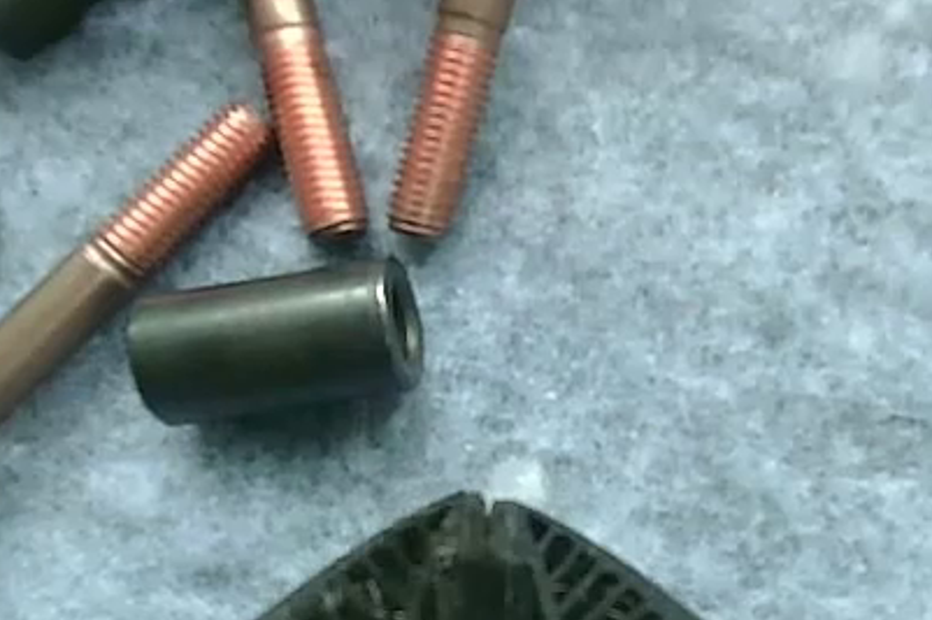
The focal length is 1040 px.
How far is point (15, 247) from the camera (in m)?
0.15
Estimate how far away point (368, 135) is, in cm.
15.0
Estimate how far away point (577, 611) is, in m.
0.11
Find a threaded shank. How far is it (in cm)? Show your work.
Location: (203, 172)
Endpoints: (117, 259), (259, 118)
Span in pixels = √((259 - 117)² + (259 - 118)²) = 200 px
Real span ≈ 2.7 cm
Distance from the camera = focal length × real span / span in pixels = 1040 × 2.7 / 200 = 14.0 cm
